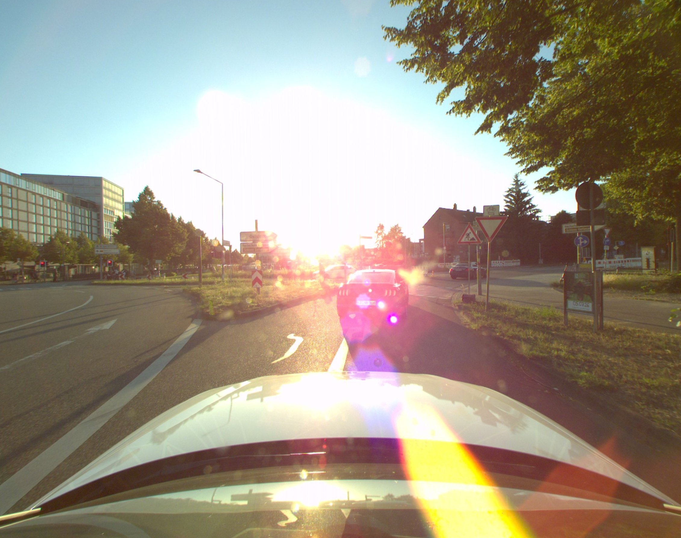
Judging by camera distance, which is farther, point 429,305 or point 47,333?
point 429,305

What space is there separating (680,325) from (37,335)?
12193 mm

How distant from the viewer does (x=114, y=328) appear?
7.74 m

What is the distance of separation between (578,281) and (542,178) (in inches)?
92.4

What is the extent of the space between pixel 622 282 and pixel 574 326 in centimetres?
1030

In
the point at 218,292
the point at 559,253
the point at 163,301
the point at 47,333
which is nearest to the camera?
the point at 47,333

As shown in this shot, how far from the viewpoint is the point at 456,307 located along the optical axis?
9.95 metres

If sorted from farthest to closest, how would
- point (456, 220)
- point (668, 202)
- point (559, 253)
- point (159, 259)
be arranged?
point (559, 253)
point (456, 220)
point (159, 259)
point (668, 202)

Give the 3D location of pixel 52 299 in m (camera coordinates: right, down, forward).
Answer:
(-15.95, 1.62, 16.24)

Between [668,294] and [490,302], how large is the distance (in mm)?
7406

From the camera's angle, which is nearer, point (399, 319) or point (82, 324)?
point (399, 319)

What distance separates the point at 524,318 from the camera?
24.6 feet

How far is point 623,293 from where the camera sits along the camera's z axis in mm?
11871

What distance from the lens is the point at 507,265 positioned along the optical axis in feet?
156

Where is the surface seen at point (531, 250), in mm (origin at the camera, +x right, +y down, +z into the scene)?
(37535, -3706, 57077)

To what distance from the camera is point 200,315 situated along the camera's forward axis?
32.4 feet

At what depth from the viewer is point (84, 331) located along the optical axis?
7.42 m

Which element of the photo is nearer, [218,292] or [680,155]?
[680,155]

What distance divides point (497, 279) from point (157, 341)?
2448cm

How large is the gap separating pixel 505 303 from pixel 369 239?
12.1 metres

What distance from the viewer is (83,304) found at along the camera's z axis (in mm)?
13364

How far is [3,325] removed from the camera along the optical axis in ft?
27.8

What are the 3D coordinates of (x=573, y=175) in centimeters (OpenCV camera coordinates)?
(459, -181, 568)
